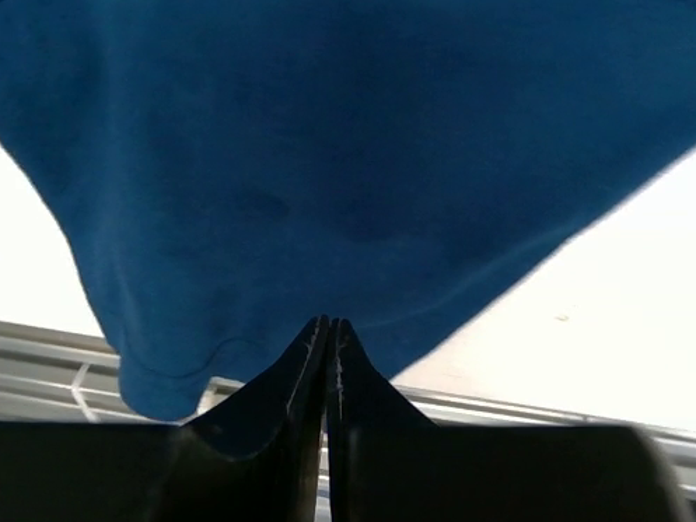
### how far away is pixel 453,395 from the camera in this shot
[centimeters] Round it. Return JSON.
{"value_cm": 22}

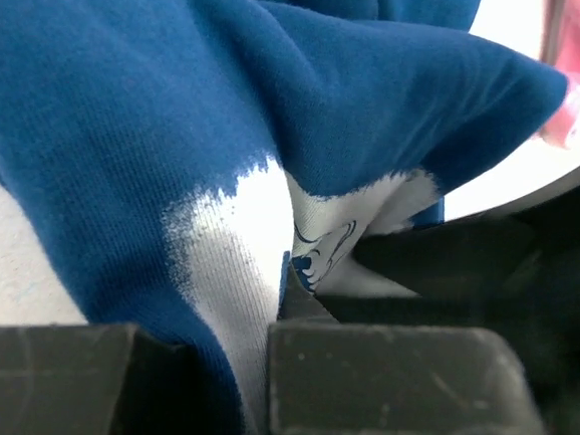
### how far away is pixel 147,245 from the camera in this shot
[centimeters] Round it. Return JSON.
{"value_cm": 7}

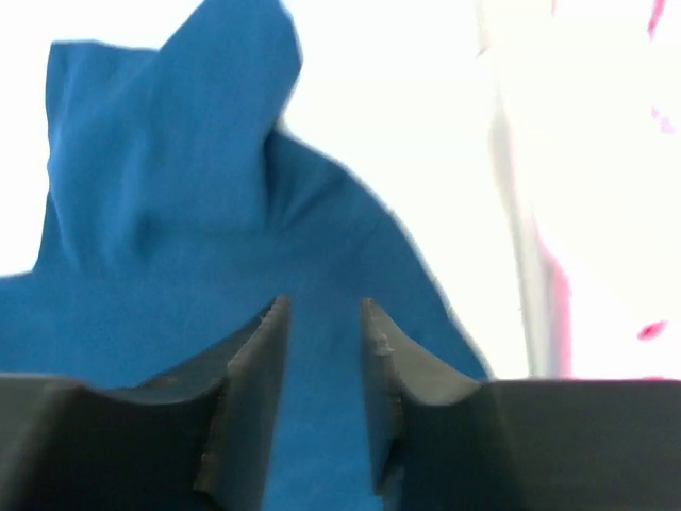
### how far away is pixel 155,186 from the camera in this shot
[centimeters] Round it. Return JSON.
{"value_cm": 23}

